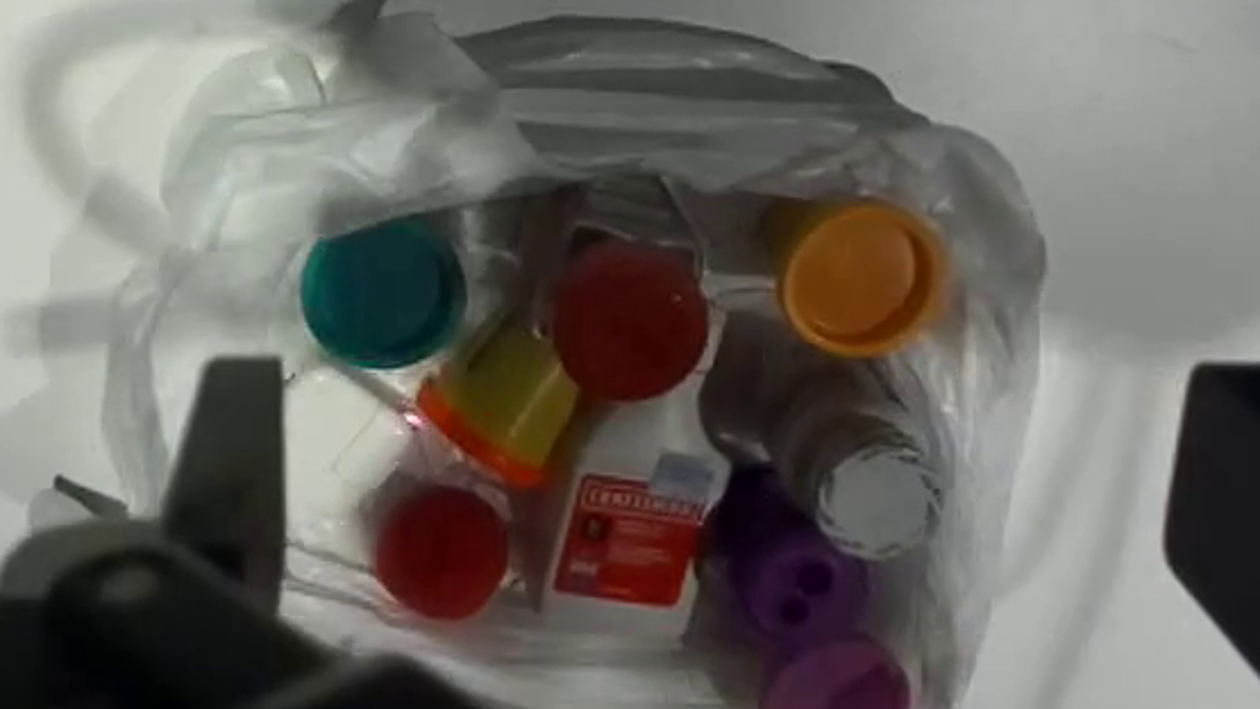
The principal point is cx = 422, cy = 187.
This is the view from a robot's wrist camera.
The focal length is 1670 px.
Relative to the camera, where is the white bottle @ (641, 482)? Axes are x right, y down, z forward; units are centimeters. (7.7, 10.0, 56.9)
